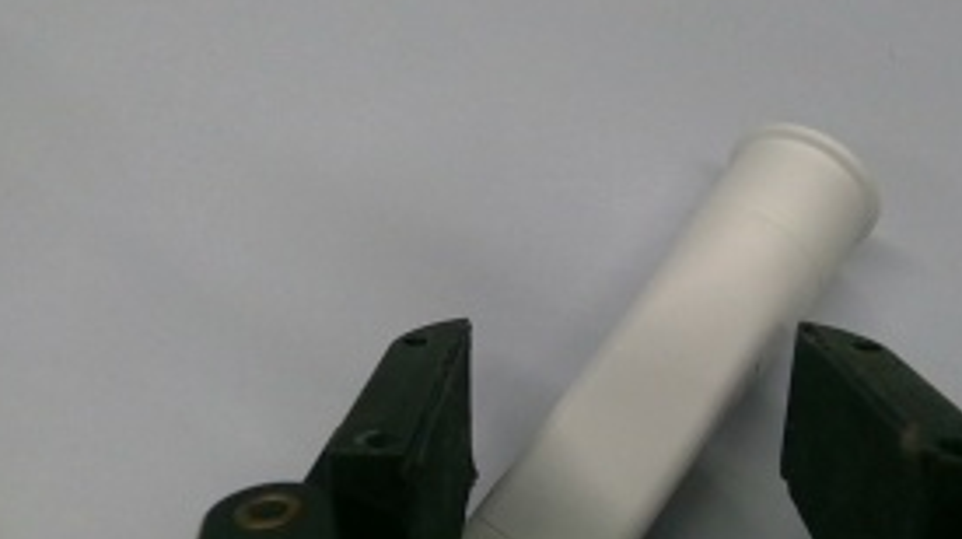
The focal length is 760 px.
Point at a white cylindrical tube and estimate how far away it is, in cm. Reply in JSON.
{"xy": [690, 376], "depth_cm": 10.4}
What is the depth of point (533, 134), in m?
0.152
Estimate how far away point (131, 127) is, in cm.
15.5
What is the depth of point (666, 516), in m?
0.117
